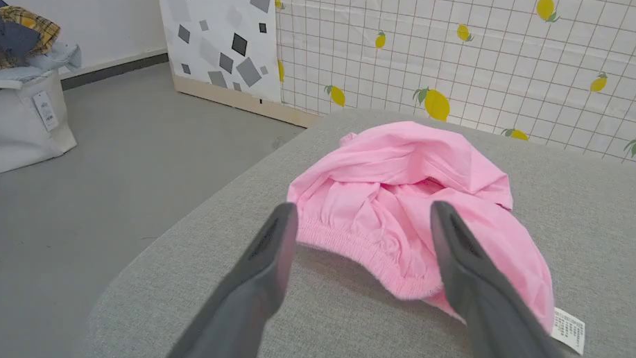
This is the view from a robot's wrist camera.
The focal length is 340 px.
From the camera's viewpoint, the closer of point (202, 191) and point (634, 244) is point (634, 244).
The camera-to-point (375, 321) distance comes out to 234 mm.
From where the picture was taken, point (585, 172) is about 384 mm away.
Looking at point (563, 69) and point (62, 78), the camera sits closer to point (563, 69).
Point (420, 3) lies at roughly 885 mm from the camera.
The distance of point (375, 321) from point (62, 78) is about 1781 mm.
